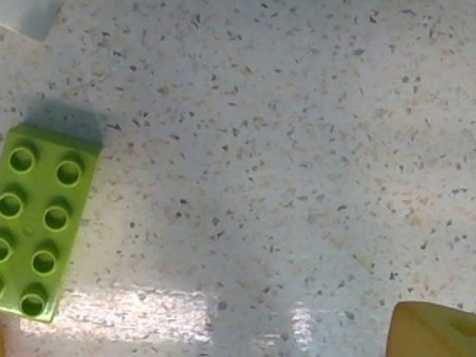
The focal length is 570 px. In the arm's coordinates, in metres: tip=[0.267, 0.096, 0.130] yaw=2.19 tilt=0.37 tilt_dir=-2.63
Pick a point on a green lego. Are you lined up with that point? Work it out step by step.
Green lego: at (32, 219)
Spot straight below the gripper: (178, 186)
Error right in the picture: about -0.050 m
Error up in the picture: about -0.007 m
Picture right, in the arm's axes = (cos(yaw), sin(yaw)) = (cos(2.19), sin(2.19)) = (-0.580, 0.814)
Picture up, in the arm's axes = (-sin(yaw), cos(yaw)) = (-0.814, -0.580)
Move = error right * picture right + error up * picture up = -0.050 * (-0.580, 0.814) + (-0.007) * (-0.814, -0.580) = (0.035, -0.037) m
New position = tip + move = (0.267, 0.096) + (0.035, -0.037) = (0.302, 0.059) m
Distance to move = sqrt(0.035^2 + (-0.037)^2) = 0.051 m
Lined up (within 0.02 m)? 0.051 >= 0.02, so no
